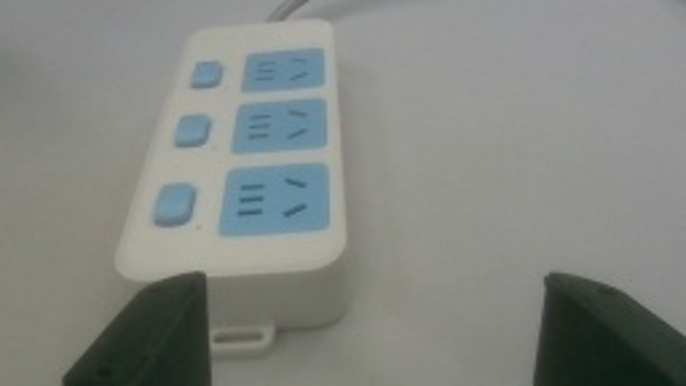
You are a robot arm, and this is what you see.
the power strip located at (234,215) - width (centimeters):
7.0
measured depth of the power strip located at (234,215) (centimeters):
18.2
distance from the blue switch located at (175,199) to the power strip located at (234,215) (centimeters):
2.1
